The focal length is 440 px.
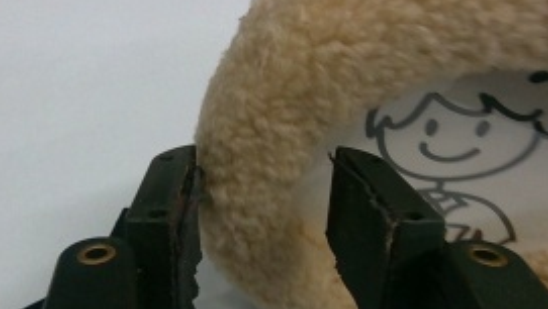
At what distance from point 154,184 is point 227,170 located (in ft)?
0.063

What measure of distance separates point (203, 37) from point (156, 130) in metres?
0.080

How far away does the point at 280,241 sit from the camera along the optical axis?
109 mm

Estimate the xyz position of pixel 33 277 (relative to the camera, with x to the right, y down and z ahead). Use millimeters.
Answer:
(-87, 45, 149)

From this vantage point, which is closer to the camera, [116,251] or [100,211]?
[116,251]

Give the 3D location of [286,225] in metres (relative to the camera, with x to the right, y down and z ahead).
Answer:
(0.003, 0.017, 0.108)

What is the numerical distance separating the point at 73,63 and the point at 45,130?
51 mm

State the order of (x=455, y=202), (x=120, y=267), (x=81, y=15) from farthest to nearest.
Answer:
(x=81, y=15)
(x=455, y=202)
(x=120, y=267)

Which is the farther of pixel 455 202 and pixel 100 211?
pixel 100 211

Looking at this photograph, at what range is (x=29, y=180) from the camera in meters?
0.176

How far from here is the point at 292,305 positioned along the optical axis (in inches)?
4.75

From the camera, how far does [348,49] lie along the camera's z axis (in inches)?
3.47

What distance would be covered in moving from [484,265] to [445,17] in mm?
47

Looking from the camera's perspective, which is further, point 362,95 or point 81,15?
point 81,15

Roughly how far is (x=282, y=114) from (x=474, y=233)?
0.276ft

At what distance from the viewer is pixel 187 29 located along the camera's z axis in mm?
261

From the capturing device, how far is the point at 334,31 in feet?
0.289

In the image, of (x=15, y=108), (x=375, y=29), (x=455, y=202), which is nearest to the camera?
(x=375, y=29)

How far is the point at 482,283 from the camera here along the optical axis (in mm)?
67

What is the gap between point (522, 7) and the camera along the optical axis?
86mm

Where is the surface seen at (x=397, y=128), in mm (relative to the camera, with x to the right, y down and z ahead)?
(33, -7, 124)

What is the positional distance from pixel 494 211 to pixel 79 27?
0.234 meters

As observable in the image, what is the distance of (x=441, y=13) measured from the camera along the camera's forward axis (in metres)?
0.088
